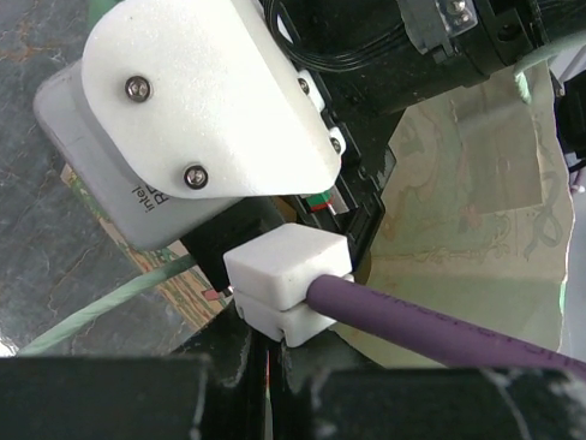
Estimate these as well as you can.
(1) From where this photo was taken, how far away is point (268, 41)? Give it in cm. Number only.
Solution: 10.5
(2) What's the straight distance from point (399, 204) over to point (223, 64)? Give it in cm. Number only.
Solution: 16.5
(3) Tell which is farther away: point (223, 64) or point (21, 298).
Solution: point (21, 298)
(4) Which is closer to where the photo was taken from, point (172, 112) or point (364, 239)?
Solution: point (172, 112)
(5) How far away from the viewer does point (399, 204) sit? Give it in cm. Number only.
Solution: 24.1
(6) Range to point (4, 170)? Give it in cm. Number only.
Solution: 31.9
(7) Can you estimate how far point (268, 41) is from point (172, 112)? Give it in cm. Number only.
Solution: 3.0
